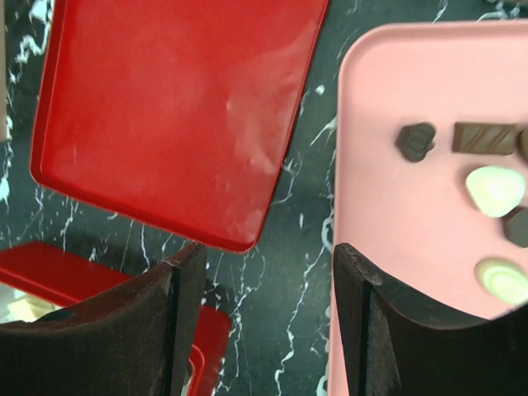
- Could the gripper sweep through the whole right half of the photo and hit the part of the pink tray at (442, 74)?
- Yes
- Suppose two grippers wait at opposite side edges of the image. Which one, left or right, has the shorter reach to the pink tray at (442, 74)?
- Right
